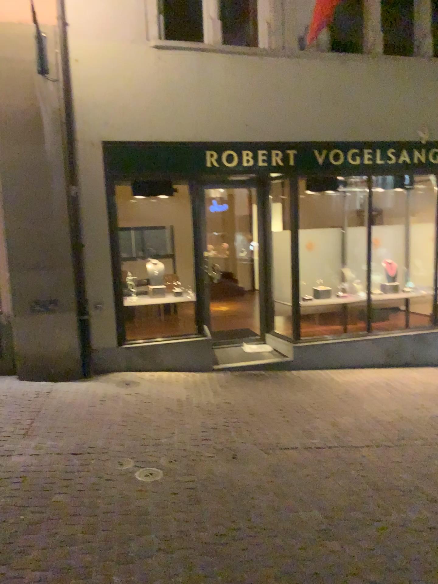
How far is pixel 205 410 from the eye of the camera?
4.80m

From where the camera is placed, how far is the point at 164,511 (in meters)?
2.96

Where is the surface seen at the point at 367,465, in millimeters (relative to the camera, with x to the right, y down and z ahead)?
(1149, 1384, 3732)

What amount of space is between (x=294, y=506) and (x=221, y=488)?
0.50m

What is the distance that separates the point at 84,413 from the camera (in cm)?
453

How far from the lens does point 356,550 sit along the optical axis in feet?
8.75

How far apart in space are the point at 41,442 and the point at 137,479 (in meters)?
0.99

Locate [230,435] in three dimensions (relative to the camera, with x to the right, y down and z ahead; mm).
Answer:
(107, 1303, 4207)

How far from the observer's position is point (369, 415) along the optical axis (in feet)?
15.8

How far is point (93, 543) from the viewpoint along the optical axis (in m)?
2.60

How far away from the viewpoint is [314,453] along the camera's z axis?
3898mm

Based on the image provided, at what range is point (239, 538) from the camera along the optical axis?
2.72m

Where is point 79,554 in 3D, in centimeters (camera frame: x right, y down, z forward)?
(-71, 138, 250)

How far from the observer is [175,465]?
11.8 feet
